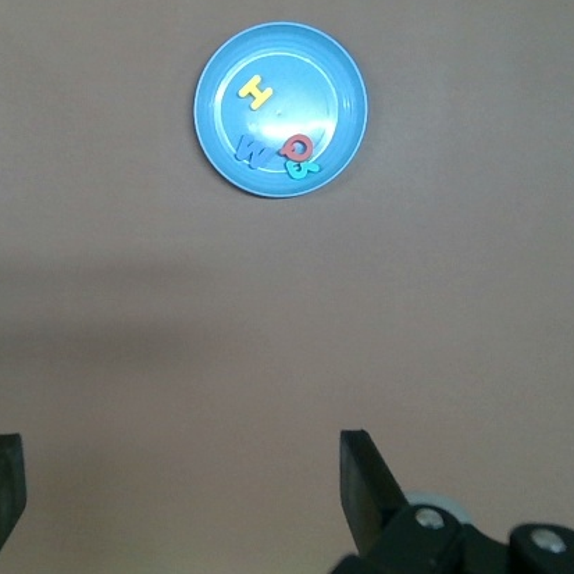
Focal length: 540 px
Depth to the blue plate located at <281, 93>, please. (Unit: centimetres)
62.9 centimetres
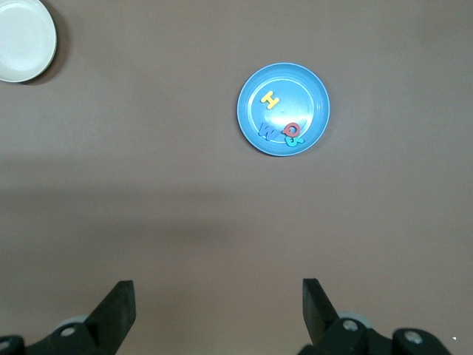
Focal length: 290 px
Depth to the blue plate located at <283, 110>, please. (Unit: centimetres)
62.9 centimetres
